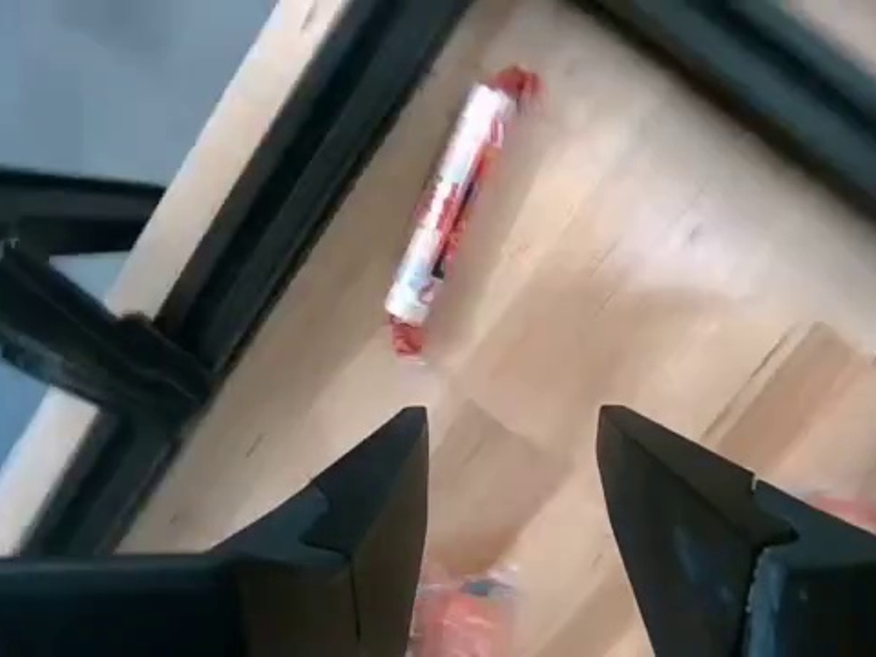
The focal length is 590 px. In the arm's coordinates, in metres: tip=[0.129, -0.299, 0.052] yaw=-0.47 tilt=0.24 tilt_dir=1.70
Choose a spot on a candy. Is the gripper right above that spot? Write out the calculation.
Candy: pixel (444, 203)
Spot straight below the gripper: (536, 361)
Gap right in the image ≈ -0.026 m
Gap up in the image ≈ 0.044 m
Image right, in the arm's axes = (cos(yaw), sin(yaw)) = (cos(-0.47), sin(-0.47)) = (0.892, -0.453)
Image up, in the arm's axes = (-sin(yaw), cos(yaw)) = (0.453, 0.892)
Move = gap right * image right + gap up * image up = -0.026 * (0.892, -0.453) + 0.044 * (0.453, 0.892) = (-0.003, 0.051) m
New position = tip + move = (0.129, -0.299) + (-0.003, 0.051) = (0.126, -0.248) m
Distance to move = sqrt((-0.003)^2 + 0.051^2) = 0.051 m
Lined up (within 0.02 m)? 0.051 >= 0.02, so no
